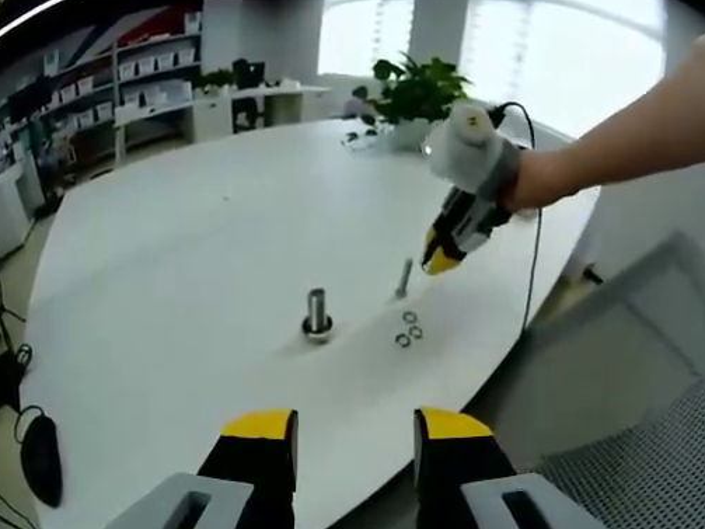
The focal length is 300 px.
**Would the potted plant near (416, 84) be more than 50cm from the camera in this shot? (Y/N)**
Y

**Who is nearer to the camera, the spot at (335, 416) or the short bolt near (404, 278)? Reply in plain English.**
Measured from the camera, the closer of the spot at (335, 416) and the short bolt near (404, 278) is the spot at (335, 416).

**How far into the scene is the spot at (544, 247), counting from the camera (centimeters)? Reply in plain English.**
In this image, the depth of the spot at (544, 247) is roughly 56.6cm.

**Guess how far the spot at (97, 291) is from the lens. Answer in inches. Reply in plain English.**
The camera is separated from the spot at (97, 291) by 13.8in.

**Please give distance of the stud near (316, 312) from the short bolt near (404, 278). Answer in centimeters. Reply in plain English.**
The stud near (316, 312) and the short bolt near (404, 278) sit about 13.5cm from each other.

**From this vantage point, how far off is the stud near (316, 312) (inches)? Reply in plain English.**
In camera coordinates, the stud near (316, 312) has a depth of 12.2in.

